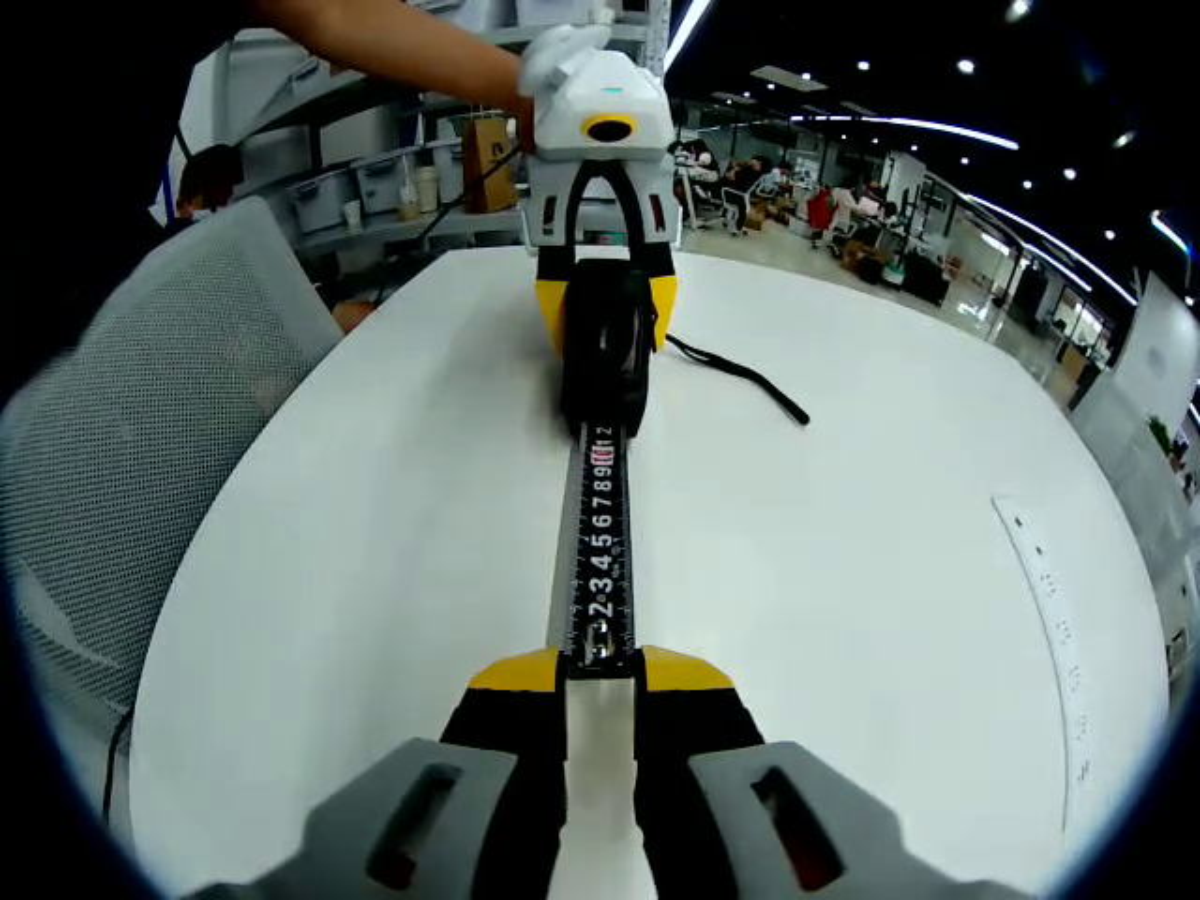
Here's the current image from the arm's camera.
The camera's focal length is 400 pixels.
Operator: How wide is the numbered blade where the fingers would close on it? (in cm) Roughly is fine. Digits only.
Robot: 2
